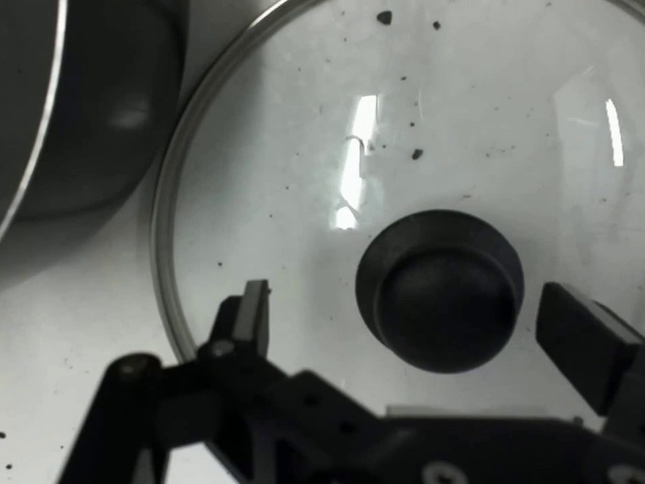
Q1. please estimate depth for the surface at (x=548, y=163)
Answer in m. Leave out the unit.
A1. 0.196

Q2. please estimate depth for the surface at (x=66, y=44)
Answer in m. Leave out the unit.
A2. 0.100

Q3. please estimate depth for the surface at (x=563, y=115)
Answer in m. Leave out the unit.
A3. 0.191

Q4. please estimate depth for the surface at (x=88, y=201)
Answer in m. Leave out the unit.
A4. 0.143

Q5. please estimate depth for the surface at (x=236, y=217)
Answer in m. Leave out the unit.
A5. 0.220

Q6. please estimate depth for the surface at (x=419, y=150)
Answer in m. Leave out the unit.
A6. 0.201

